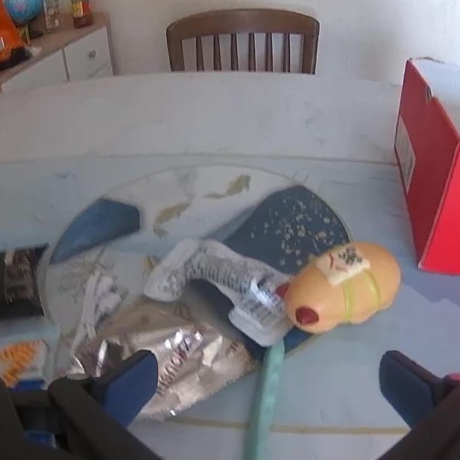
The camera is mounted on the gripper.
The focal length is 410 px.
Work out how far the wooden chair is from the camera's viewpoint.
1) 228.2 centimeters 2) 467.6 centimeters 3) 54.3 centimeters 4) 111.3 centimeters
4
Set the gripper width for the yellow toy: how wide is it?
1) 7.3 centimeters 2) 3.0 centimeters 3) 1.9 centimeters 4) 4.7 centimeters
4
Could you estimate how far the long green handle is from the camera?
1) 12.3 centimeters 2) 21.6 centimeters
2
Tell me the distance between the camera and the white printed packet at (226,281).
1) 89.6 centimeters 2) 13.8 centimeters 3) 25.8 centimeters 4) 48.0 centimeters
3
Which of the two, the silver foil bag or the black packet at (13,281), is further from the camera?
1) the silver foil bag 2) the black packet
2
